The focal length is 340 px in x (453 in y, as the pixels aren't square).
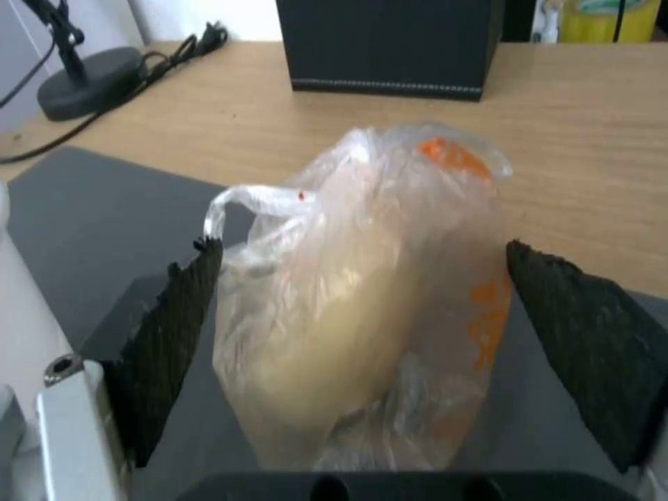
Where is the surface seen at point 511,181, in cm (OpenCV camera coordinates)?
(12.0, -3.6, 23.0)

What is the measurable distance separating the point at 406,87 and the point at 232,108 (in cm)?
19.5

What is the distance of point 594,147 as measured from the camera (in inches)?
9.28

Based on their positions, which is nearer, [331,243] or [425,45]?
[331,243]

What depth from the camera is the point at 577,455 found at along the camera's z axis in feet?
0.431

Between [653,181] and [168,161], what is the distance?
38.6 centimetres

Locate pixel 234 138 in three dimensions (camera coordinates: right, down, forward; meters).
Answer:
(-0.100, -0.087, 0.342)

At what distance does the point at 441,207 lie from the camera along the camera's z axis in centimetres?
10.6

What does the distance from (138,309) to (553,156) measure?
0.859 feet

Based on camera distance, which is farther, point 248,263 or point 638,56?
point 638,56

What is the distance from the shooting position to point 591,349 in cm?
8.5

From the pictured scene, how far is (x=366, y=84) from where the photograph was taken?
339 mm

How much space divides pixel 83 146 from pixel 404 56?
1.220 feet

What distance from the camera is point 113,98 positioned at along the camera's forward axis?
0.469 metres

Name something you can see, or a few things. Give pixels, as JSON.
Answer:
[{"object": "small clear bag", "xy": [362, 299]}]

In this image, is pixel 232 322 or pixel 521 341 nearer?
pixel 232 322

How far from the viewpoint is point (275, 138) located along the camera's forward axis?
1.064ft

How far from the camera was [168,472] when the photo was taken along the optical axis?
15.7 centimetres
